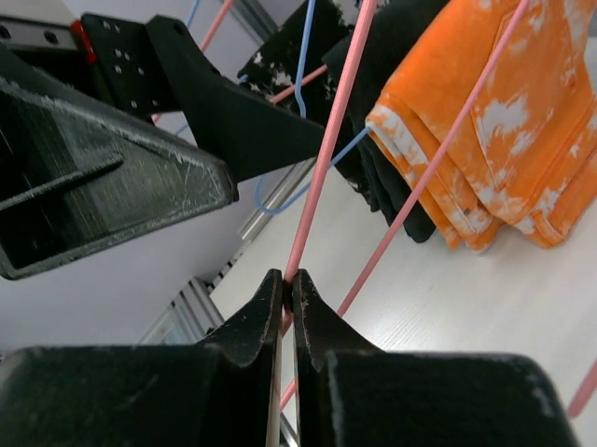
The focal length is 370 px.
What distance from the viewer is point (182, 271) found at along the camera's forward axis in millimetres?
777

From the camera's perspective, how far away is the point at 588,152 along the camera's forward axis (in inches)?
15.84

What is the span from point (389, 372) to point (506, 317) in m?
0.46

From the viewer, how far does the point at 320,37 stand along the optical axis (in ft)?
1.43

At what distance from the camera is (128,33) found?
186 millimetres

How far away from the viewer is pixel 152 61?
19.5cm

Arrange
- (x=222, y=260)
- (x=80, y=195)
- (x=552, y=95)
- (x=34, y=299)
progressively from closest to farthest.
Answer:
(x=80, y=195) < (x=552, y=95) < (x=34, y=299) < (x=222, y=260)

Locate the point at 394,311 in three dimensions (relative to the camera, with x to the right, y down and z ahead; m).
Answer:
(0.132, 0.117, 0.504)

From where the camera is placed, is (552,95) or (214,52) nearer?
(552,95)

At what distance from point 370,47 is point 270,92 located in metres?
0.15

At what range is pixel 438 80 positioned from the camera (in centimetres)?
28.5

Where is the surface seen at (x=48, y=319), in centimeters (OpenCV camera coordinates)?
(-46.1, 17.3, 66.7)

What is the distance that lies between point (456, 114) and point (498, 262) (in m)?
0.24

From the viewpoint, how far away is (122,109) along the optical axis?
6.79 inches

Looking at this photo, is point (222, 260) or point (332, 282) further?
point (222, 260)

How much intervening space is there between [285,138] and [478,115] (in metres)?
0.21

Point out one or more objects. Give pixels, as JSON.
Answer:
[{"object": "bare pink hanger", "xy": [319, 177]}]

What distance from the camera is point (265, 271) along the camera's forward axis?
68.7 cm
